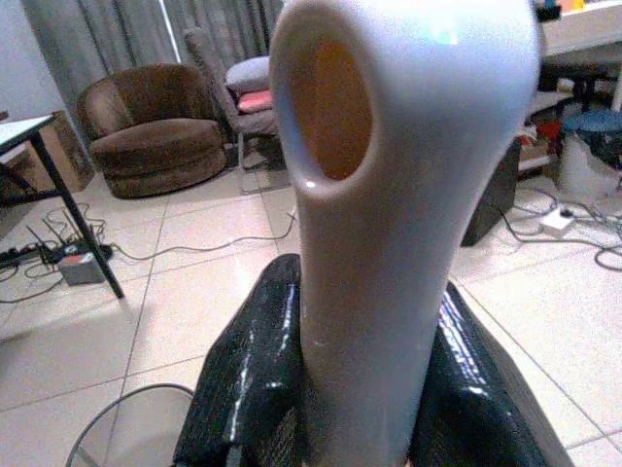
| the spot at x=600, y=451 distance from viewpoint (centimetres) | 79 |
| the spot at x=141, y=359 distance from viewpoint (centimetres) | 114 |
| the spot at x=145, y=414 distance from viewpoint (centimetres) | 76 |
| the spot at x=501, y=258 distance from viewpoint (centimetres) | 130 |
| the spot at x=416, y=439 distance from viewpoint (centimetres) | 7 |
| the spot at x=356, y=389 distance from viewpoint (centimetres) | 6 |
